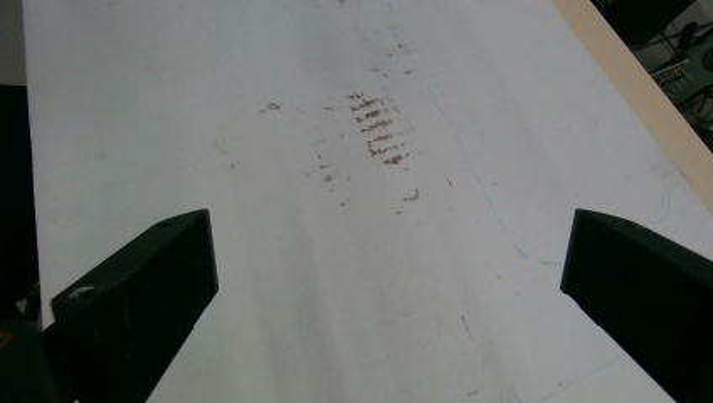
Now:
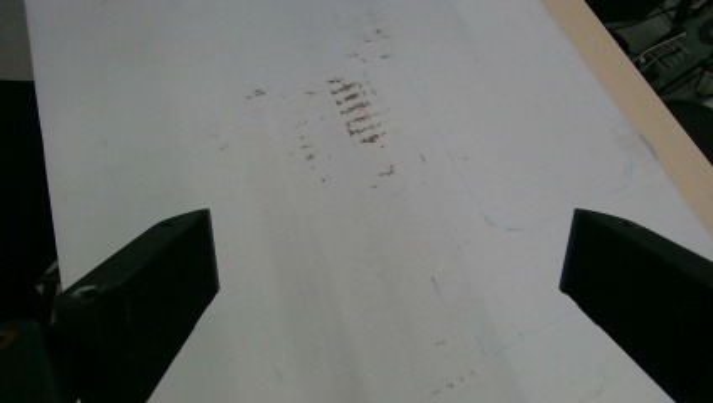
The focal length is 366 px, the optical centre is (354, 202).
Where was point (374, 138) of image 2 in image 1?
[397, 159]
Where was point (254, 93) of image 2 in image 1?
[269, 106]
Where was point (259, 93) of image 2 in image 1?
[274, 106]
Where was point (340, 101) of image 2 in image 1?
[361, 118]
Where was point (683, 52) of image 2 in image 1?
[686, 78]
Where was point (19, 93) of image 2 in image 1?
[10, 98]
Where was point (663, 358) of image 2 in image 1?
on the gripper
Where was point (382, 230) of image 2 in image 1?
[407, 262]
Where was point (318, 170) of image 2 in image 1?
[337, 193]
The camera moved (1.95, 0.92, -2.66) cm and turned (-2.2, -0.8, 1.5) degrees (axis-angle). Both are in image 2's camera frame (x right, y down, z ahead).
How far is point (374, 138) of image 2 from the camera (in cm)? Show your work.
Same point in image 1: (397, 159)
Lens distortion: small
Without the rotation = (397, 159) rotated by (2.2, 0.8, -1.5) degrees = (401, 143)
Shift in x = 401 - 374 = 27 px
Pixels from centre = 401 - 354 = 47 px
Depth = (focal length · move right - pixels from centre · move ahead) / shift = (366 · 1.95 - 47 · (-2.66)) / 27 = (713.7 - (-125.02)) / 27 = 838.72 / 27 = 31.1 cm
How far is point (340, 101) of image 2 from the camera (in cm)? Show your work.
Same point in image 1: (361, 118)
Lens distortion: small
Without the rotation = (361, 118) rotated by (2.2, 0.8, -1.5) degrees = (364, 103)
Shift in x = 364 - 340 = 24 px
Pixels from centre = 364 - 354 = 10 px
Depth = (focal length · move right - pixels from centre · move ahead) / shift = (366 · 1.95 - 10 · (-2.66)) / 24 = (713.7 - (-26.6)) / 24 = 740.3 / 24 = 30.8 cm
